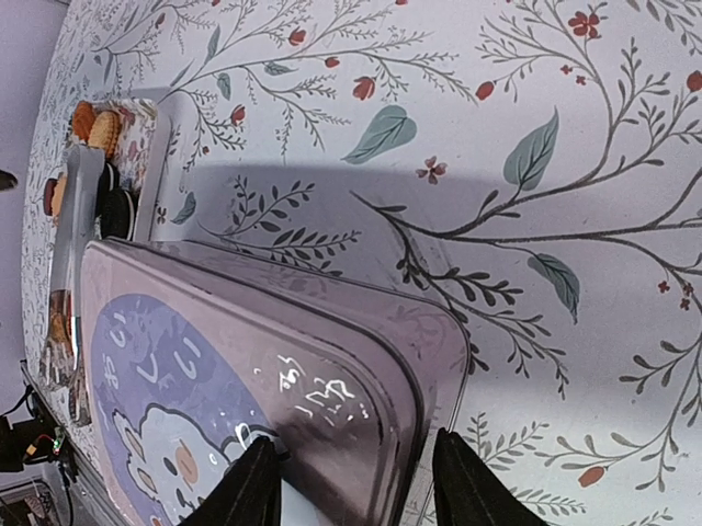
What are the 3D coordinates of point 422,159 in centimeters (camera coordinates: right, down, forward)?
(2.7, -3.9, 13.9)

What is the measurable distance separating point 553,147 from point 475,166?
3.0 centimetres

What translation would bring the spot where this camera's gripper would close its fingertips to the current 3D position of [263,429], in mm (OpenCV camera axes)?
(-26, -6, 0)

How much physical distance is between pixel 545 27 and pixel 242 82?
0.155m

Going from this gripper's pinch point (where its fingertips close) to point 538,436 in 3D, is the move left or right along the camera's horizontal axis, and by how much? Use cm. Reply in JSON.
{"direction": "right", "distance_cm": 6.8}

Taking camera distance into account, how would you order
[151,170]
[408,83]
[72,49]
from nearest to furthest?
[408,83], [151,170], [72,49]

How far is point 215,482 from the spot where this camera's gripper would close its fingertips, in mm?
56

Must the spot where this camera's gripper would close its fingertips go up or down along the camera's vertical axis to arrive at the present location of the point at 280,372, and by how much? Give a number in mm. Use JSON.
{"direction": "up", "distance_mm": 24}

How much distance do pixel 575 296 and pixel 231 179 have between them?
0.555 feet

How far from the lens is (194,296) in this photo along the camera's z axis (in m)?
0.109

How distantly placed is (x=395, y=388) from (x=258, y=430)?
4.3 cm

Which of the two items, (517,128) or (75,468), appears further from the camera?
(75,468)

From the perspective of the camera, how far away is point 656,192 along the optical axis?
3.80 inches

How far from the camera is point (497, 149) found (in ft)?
0.409

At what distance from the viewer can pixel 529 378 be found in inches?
4.71

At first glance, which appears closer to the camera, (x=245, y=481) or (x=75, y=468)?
(x=245, y=481)

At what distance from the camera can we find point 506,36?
0.392ft

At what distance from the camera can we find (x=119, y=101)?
0.233 metres

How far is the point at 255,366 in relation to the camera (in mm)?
95

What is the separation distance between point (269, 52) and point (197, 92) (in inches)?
2.40

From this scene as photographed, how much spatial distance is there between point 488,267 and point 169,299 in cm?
11.1

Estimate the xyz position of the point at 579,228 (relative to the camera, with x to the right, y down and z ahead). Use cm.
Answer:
(7.7, -1.1, 11.1)

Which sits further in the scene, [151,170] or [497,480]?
[151,170]

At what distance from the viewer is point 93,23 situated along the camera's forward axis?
1.100 ft

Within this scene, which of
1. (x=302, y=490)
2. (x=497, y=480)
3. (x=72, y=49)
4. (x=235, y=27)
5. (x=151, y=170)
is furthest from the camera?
(x=72, y=49)

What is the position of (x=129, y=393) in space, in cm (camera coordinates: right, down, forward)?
(-9.6, 5.8, 13.5)

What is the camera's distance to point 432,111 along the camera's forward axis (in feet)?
0.445
